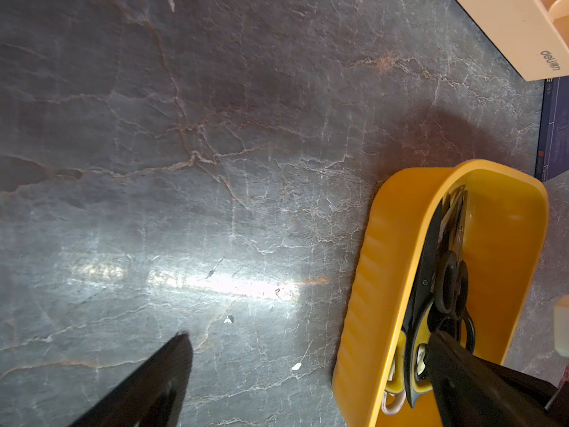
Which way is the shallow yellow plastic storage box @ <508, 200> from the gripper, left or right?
Right.
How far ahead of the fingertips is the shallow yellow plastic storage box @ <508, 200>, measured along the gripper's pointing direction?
141 millimeters.
